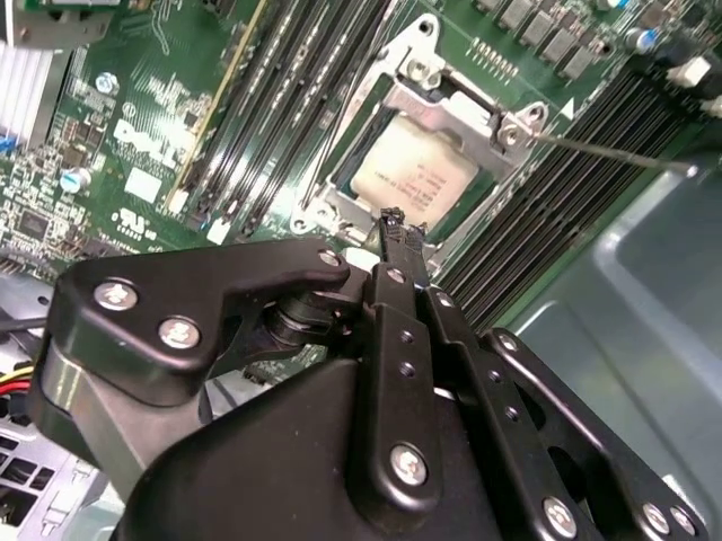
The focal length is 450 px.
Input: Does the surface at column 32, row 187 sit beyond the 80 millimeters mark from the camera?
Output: yes
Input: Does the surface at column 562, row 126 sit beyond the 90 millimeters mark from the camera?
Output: yes
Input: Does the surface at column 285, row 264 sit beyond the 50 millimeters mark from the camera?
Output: yes
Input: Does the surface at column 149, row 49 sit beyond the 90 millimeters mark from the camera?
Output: yes
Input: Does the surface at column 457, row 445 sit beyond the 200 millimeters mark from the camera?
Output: no
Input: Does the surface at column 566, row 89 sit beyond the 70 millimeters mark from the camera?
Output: yes
